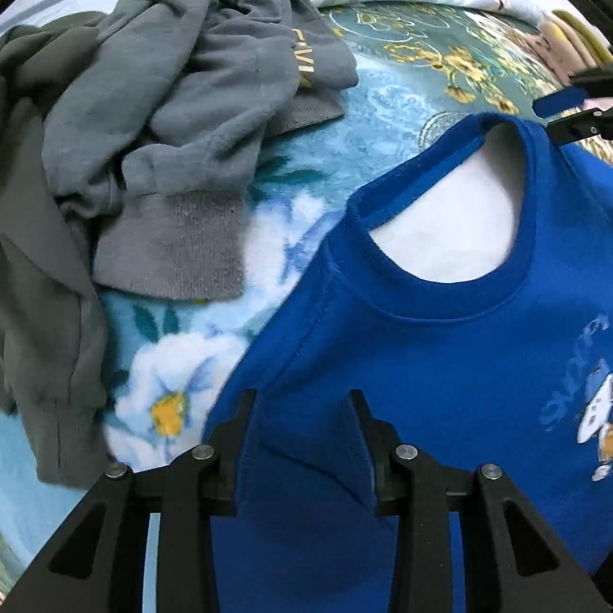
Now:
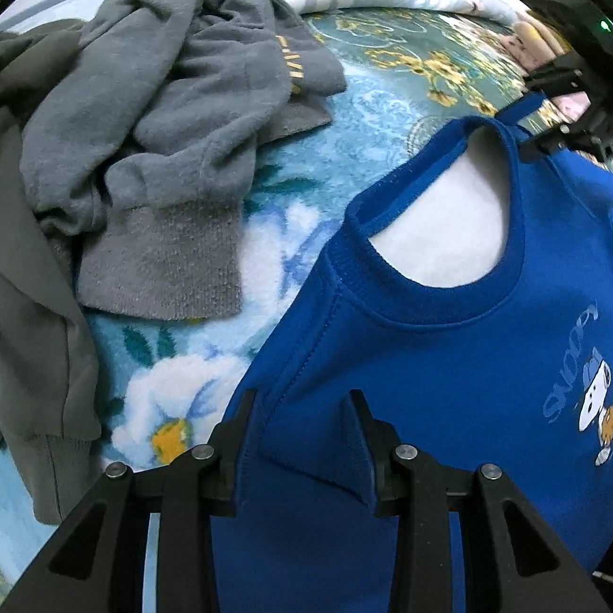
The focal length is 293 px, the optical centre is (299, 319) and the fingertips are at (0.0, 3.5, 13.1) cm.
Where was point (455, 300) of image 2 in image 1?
[454, 296]
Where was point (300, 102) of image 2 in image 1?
[311, 96]
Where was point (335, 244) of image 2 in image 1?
[335, 235]
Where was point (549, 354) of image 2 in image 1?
[551, 359]
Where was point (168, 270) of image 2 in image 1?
[174, 253]
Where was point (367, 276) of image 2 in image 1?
[365, 268]
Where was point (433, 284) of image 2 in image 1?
[432, 279]
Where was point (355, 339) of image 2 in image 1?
[352, 328]
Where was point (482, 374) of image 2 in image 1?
[477, 371]
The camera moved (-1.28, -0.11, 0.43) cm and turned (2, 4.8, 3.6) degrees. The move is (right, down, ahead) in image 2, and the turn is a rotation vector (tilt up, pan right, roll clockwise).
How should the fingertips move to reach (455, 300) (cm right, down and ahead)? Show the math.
Same point in image 1: (454, 296)
Lens distortion: large, but it mostly cancels out here
Corrected for the turn = (454, 296) rotated by (-2, -4.8, -3.6) degrees = (422, 298)
Parallax in x = 422 - 455 = -33 px
Pixels from centre = 422 - 299 = 123 px
Depth = (focal length * move right - pixels from centre * move ahead) / parallax = (293 * (-1.28) - 123 * 0.43) / (-33) = (-375.04 - 52.89) / (-33) = -427.93 / (-33) = 13.0 cm
Right of the camera ~ 7.7 cm
Down from the camera ~ -0.9 cm
Offset = (right, down, depth) - fingertips = (7.7, -0.9, 13.0) - (0.0, 3.5, 13.1) = (7.7, -4.4, -0.1) cm
If I closed now, would that point be between the fingertips? no
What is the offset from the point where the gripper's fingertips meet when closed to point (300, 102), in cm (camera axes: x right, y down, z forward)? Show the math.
Same point in image 1: (311, 96)
Lens distortion: large, but it mostly cancels out here
Corrected for the turn = (311, 96) rotated by (-2, -4.8, -3.6) degrees = (273, 112)
Parallax in x = 273 - 300 = -27 px
Pixels from centre = 273 - 299 = -26 px
Depth = (focal length * move right - pixels from centre * move ahead) / parallax = (293 * (-1.28) - (-26) * 0.43) / (-27) = (-375.04 - (-11.18)) / (-27) = -363.86 / (-27) = 13.5 cm
Right of the camera ~ 0.1 cm
Down from the camera ~ -12.5 cm
Offset = (right, down, depth) - fingertips = (0.1, -12.5, 13.5) - (0.0, 3.5, 13.1) = (0.1, -16.0, 0.4) cm
If I closed now, would that point be between the fingertips? no
